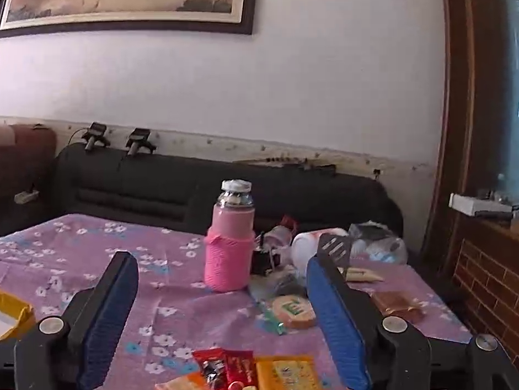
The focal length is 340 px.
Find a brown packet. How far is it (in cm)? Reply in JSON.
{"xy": [396, 304], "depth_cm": 46.8}
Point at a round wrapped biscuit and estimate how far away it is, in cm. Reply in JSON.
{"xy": [292, 311], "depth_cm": 47.6}
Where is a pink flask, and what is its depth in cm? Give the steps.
Position in the image: (230, 248)
Opposite edges: (206, 235), (255, 236)
Apparent span = sqrt((255 - 206)^2 + (236 - 235)^2) = 49 px
True span: about 8.1 cm
Depth = focal length * true span / apparent span = 340 * 8.1 / 49 = 56.2 cm
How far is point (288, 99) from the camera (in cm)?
180.7
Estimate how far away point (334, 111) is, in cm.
177.9
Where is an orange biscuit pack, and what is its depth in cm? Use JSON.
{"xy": [292, 388], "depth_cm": 28.7}
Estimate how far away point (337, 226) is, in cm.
152.9
